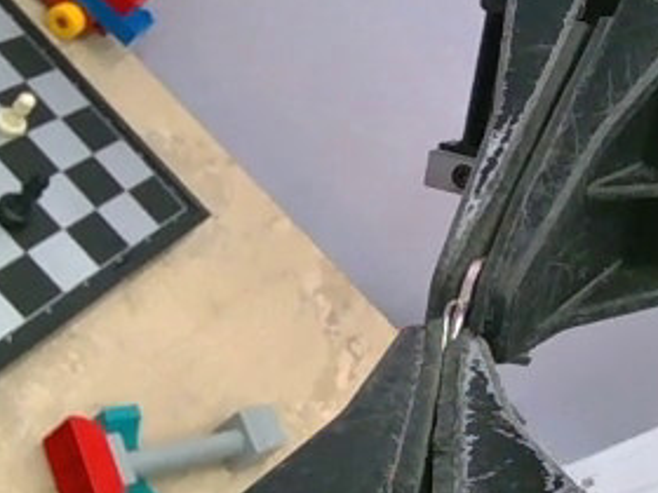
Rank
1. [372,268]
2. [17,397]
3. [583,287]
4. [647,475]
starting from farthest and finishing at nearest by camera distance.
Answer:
1. [372,268]
2. [17,397]
3. [647,475]
4. [583,287]

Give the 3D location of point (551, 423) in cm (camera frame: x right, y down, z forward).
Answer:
(20.9, 16.6, 93.5)

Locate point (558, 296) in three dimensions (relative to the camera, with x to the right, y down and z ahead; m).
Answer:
(0.039, 0.009, 0.169)

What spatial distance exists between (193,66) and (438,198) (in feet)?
0.809

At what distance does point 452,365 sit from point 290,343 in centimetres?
70.4

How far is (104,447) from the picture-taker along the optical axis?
2.040 feet

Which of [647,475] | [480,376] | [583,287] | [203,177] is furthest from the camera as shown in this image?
[203,177]

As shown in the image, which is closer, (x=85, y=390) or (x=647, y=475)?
(x=647, y=475)

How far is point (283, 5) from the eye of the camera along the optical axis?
0.855 m

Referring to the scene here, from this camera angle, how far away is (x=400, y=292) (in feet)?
3.052

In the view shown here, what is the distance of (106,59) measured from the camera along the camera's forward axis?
875 millimetres

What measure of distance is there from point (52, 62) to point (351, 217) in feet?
0.918

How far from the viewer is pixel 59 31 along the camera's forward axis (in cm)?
84.2

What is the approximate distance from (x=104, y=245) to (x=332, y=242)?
25.7 centimetres

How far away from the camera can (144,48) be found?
3.041ft

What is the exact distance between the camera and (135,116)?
85.8 cm

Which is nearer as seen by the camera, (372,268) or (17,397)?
(17,397)

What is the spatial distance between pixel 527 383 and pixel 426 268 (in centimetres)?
14.5

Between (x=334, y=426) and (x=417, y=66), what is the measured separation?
29.35 inches

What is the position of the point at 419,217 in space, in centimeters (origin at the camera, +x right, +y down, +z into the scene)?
(8.2, -2.6, 88.8)

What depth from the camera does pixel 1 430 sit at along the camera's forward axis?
63.3 cm

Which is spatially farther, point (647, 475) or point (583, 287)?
point (647, 475)

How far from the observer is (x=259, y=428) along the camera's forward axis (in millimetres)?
711
